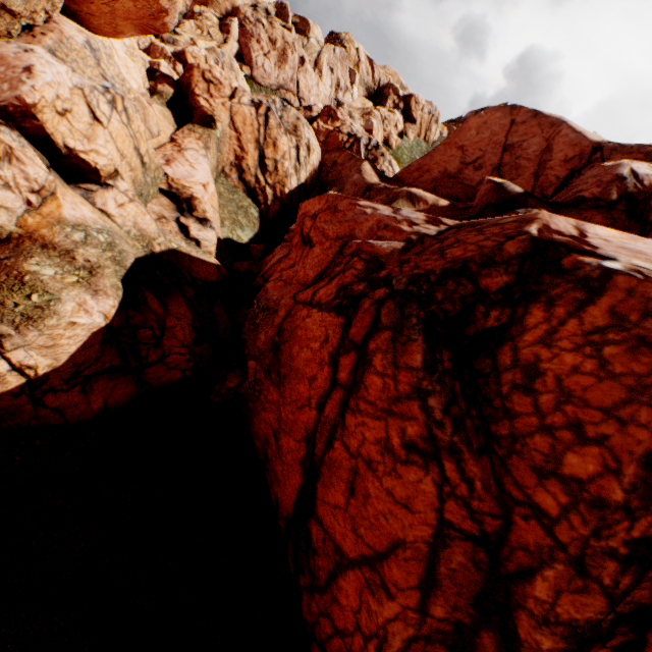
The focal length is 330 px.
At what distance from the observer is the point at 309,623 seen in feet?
28.6

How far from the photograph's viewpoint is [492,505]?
609cm

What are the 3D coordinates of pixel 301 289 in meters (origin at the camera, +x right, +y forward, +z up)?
(-0.89, 11.62, 1.29)

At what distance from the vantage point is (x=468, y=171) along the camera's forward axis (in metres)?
29.5

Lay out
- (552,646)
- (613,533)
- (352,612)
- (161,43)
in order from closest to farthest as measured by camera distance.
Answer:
(613,533) → (552,646) → (352,612) → (161,43)

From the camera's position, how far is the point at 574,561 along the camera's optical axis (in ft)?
18.0

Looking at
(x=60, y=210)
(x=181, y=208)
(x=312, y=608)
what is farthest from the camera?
(x=181, y=208)

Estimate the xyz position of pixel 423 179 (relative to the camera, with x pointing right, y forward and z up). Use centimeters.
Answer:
(937, 3139, 1408)

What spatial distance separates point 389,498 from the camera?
724 cm

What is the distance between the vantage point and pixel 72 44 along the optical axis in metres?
12.1

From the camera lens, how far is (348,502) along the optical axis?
791 cm

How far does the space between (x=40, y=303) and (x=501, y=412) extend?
504 inches

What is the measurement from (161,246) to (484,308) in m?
13.6

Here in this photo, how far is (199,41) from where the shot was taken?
1216 inches

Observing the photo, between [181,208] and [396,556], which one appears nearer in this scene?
[396,556]

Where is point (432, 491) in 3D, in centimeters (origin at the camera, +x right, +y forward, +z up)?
(219, 671, -341)

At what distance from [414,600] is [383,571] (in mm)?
760

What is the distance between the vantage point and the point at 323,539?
8.57 meters

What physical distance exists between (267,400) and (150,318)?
5456mm

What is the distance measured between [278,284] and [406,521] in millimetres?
9574

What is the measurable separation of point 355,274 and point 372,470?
537cm

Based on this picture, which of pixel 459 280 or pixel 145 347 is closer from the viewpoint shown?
pixel 459 280

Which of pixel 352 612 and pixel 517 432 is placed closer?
pixel 517 432
